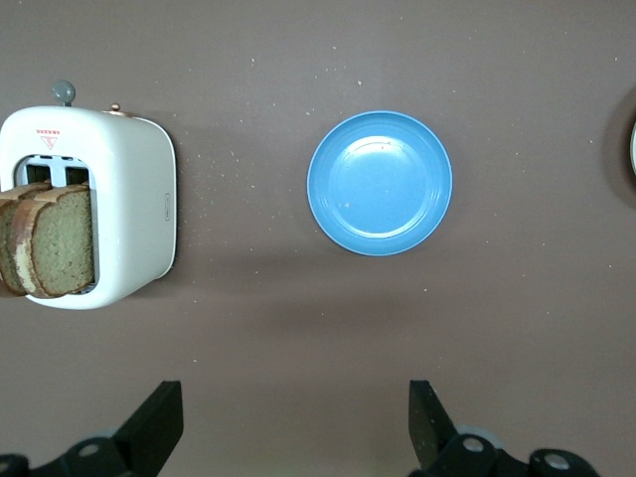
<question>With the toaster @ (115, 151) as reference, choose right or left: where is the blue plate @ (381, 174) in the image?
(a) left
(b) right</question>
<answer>b</answer>
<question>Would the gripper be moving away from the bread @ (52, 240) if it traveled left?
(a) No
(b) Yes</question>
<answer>a</answer>
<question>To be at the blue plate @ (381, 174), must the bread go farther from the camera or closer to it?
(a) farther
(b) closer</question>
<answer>a</answer>
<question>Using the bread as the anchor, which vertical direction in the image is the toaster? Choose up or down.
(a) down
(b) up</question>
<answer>b</answer>
